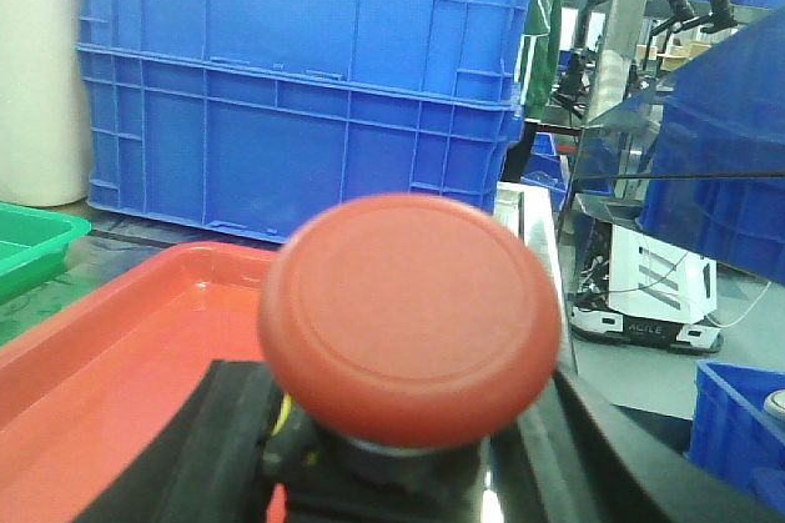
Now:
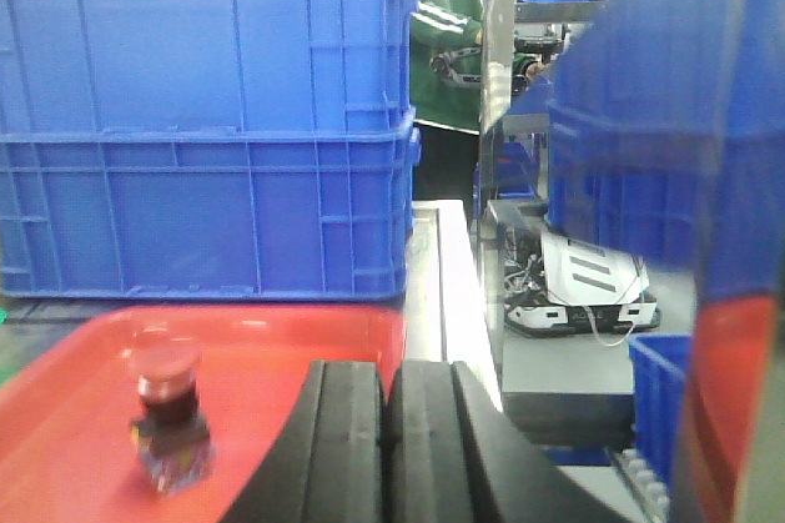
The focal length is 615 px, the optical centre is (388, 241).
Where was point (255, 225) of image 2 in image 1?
[343, 178]
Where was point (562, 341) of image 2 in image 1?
[614, 349]
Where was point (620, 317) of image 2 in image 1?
[679, 336]
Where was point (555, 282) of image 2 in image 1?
[618, 289]
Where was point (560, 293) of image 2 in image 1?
[621, 301]
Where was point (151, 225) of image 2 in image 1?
[241, 161]
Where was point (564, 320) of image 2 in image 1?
[620, 328]
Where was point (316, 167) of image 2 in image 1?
[416, 128]
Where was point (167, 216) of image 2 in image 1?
[258, 155]
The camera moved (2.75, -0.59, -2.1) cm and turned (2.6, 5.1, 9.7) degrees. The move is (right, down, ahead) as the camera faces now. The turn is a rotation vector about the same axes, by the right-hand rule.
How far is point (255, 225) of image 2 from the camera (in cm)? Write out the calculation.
Match in image 1: (343, 178)
Lens distortion: small
With the camera's turn undone = (343, 178) rotated by (-2.6, -5.1, -9.7) degrees = (280, 219)
Parallax in x = 280 − 255 = 25 px
Pixels from centre = 280 − 388 = -108 px
Depth = (focal length × move right − pixels from centre × move ahead) ÷ parallax = (615 × 2.75 − (-108) × (-2.1)) ÷ 25 = (1691.25 − 226.8) ÷ 25 = 1464.45 ÷ 25 = 58.6 cm
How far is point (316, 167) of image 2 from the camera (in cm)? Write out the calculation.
Match in image 1: (416, 128)
Lens distortion: small
With the camera's turn undone = (416, 128) rotated by (-2.6, -5.1, -9.7) degrees = (344, 158)
Parallax in x = 344 − 316 = 28 px
Pixels from centre = 344 − 388 = -44 px
Depth = (focal length × move right − pixels from centre × move ahead) ÷ parallax = (615 × 2.75 − (-44) × (-2.1)) ÷ 28 = (1691.25 − 92.4) ÷ 28 = 1598.85 ÷ 28 = 57.1 cm
